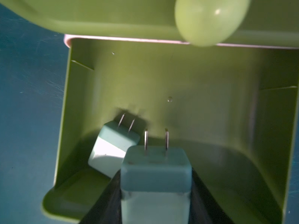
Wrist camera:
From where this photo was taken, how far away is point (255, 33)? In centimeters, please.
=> About 6.3 centimeters
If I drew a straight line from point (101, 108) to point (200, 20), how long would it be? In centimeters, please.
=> About 14.1 centimeters
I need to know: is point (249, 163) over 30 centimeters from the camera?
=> No
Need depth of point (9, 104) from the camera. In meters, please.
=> About 0.245 meters
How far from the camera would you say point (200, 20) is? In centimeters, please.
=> About 4.5 centimeters
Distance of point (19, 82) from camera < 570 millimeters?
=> Yes
